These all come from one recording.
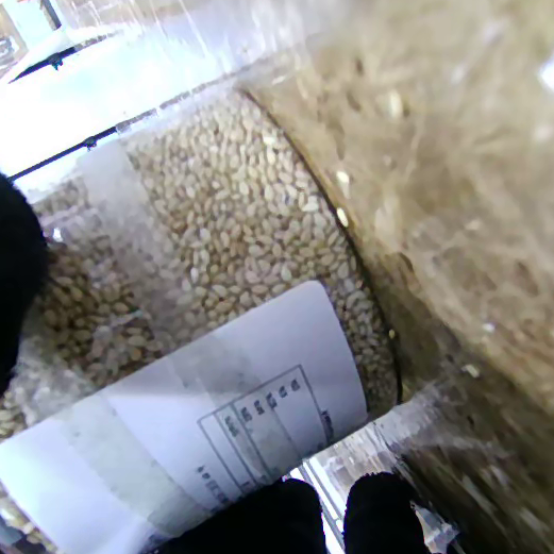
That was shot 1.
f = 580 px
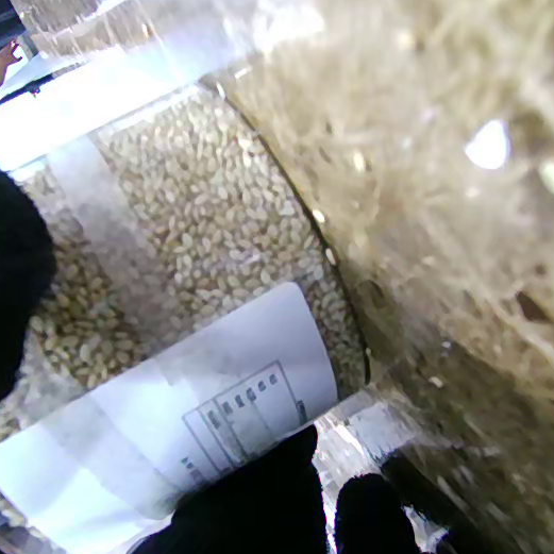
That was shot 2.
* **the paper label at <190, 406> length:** 6.1 centimeters
